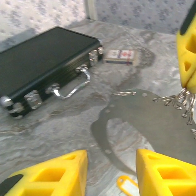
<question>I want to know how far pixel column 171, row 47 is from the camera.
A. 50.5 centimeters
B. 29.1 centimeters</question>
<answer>A.</answer>
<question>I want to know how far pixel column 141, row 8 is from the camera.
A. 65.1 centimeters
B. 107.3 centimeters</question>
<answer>A.</answer>
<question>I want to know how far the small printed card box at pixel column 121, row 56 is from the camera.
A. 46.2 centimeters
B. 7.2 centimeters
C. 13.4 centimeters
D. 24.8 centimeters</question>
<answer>A.</answer>
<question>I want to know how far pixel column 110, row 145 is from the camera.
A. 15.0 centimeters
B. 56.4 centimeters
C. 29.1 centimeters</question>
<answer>C.</answer>
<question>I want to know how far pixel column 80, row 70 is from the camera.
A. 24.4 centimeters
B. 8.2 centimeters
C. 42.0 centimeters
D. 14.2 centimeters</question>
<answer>C.</answer>
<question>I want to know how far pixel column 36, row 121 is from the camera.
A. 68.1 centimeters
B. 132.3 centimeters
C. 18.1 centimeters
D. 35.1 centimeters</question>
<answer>D.</answer>
